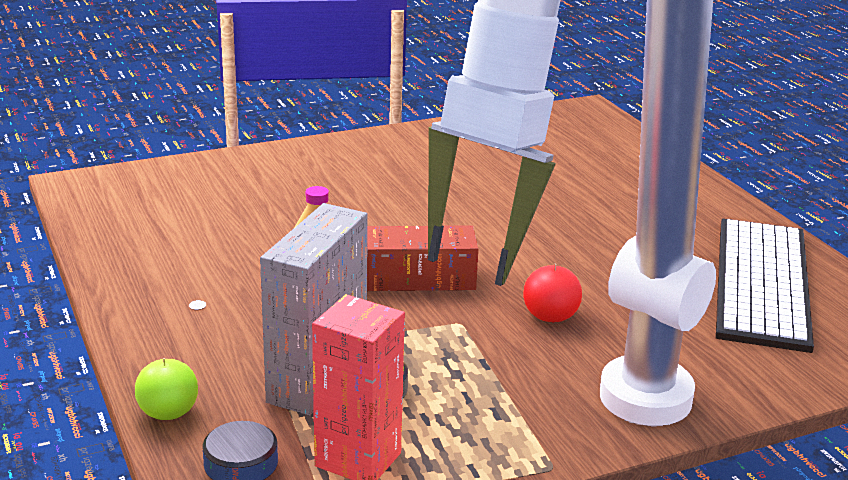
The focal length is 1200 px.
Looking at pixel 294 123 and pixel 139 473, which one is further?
pixel 294 123

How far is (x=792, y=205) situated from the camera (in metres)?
3.742

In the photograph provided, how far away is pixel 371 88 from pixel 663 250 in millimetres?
3237

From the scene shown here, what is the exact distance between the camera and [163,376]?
1426 millimetres

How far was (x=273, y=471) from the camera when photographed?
137.3 centimetres

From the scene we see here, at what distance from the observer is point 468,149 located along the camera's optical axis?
2209 mm

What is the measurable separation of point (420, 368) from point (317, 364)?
0.918 feet

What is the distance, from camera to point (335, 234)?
4.760 ft

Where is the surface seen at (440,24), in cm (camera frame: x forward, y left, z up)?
(523.4, -7.2, 94.2)

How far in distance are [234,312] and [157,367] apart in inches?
10.10

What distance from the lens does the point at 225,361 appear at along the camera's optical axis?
5.168 ft

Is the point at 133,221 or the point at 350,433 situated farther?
the point at 133,221

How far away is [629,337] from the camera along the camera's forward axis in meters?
1.472

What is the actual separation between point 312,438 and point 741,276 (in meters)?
0.724

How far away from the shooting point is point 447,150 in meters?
1.075

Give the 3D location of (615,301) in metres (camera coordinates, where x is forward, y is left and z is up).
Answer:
(1.460, -0.234, -0.075)

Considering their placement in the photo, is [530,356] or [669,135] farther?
[530,356]
